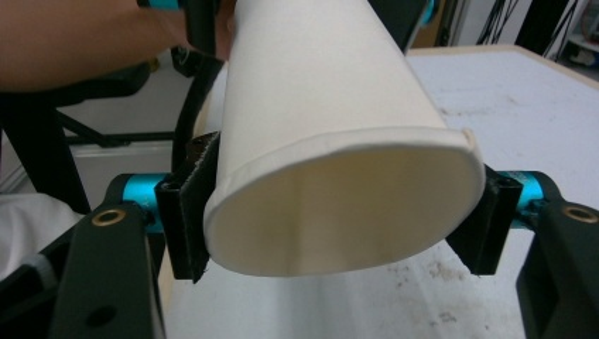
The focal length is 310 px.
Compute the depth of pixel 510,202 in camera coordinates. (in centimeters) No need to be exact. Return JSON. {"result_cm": 8}
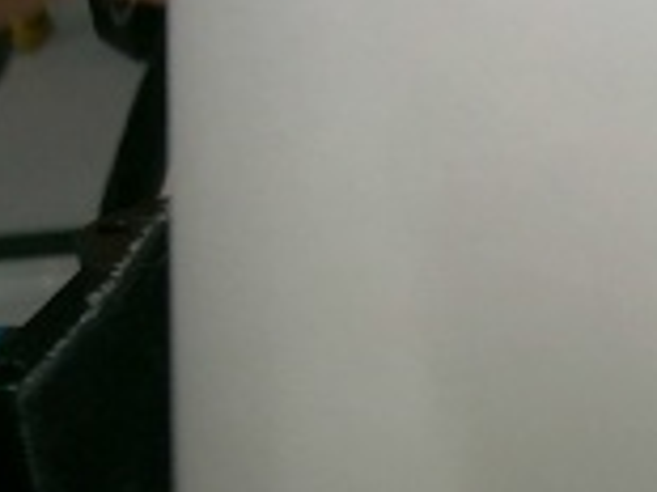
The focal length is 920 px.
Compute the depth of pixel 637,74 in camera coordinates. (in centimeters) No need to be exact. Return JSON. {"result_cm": 7}
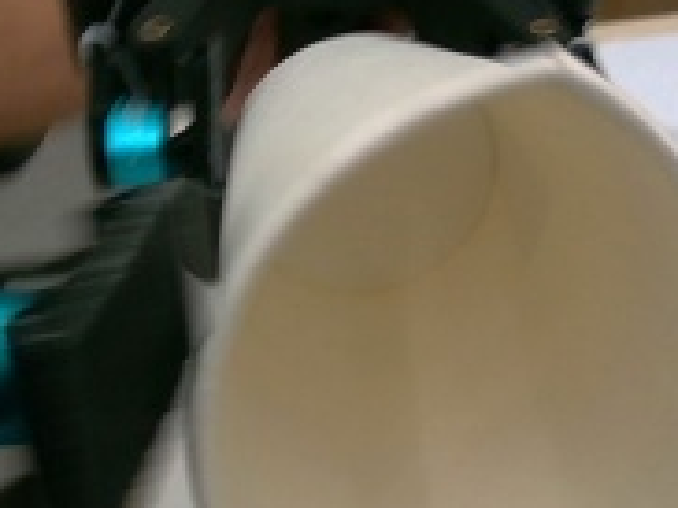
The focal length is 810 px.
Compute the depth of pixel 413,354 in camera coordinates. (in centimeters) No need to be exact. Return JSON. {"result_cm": 16}
